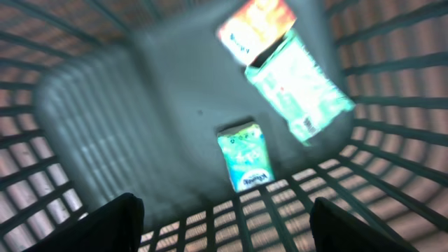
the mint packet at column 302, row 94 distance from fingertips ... 0.204 meters.
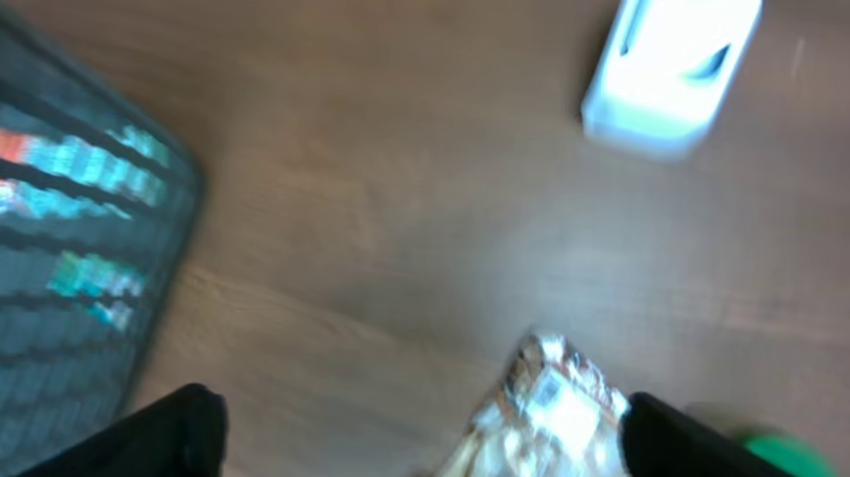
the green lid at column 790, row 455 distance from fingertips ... 0.314 meters.
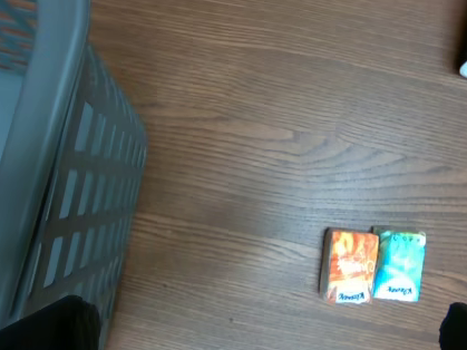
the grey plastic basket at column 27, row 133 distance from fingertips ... 0.094 meters.
